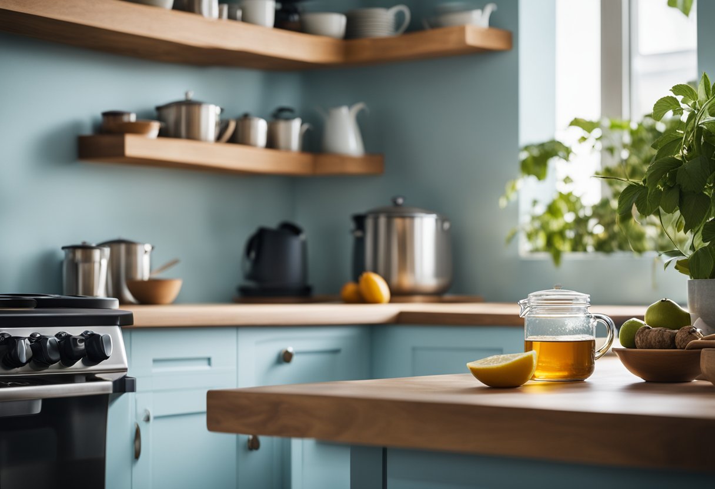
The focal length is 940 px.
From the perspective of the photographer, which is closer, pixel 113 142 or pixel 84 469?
pixel 84 469

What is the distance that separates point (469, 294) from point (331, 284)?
0.59 m

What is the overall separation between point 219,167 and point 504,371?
221 cm

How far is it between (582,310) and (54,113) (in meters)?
2.20

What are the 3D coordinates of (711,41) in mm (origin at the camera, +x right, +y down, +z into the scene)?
(1022, -586, 2719)

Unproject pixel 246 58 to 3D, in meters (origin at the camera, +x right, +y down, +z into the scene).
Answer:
(-0.39, -0.66, 3.35)

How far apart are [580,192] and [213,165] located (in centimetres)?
131

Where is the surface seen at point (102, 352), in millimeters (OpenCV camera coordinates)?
(-571, 243, 2111)

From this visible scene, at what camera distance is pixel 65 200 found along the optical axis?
303 cm

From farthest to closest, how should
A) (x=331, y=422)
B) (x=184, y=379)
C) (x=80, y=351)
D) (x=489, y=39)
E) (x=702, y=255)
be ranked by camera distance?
(x=489, y=39), (x=184, y=379), (x=80, y=351), (x=702, y=255), (x=331, y=422)

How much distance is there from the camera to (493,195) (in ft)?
11.3

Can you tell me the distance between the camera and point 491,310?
2.86m

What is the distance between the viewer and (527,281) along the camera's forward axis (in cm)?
337

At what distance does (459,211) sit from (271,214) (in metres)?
0.75

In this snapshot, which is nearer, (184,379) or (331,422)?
(331,422)

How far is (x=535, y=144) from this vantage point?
3.32 m

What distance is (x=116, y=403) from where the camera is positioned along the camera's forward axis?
7.23 ft

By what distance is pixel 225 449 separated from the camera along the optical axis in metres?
2.70

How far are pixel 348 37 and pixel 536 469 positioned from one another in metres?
2.83

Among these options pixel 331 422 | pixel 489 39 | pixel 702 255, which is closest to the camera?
pixel 331 422

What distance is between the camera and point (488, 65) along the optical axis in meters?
3.44

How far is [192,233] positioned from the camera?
11.2ft

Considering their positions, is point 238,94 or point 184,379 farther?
point 238,94
